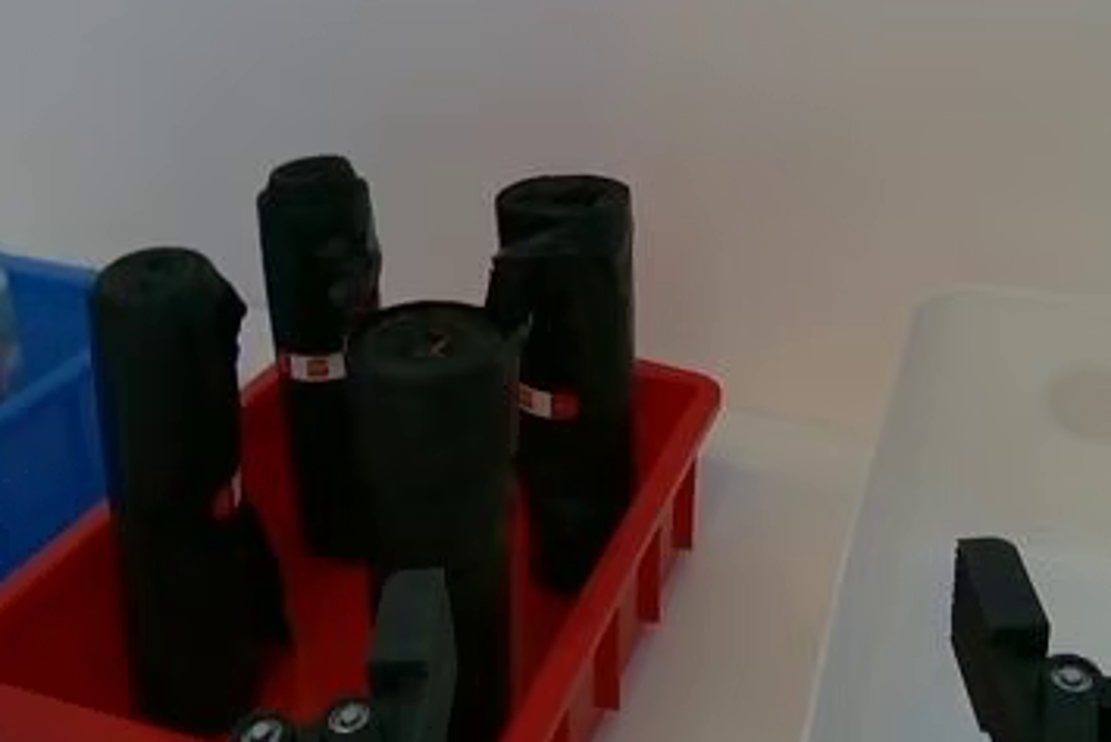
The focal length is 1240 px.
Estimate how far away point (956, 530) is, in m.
0.509
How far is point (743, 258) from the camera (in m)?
0.587
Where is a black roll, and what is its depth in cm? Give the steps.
Location: (433, 361)
Endpoints: (370, 555), (508, 555)
Span in pixels = 508 - 370 = 138 px
Real span ~ 3.8 cm
Depth = focal length * real span / span in pixels = 1240 * 3.8 / 138 = 34.1 cm
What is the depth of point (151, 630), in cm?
38.5
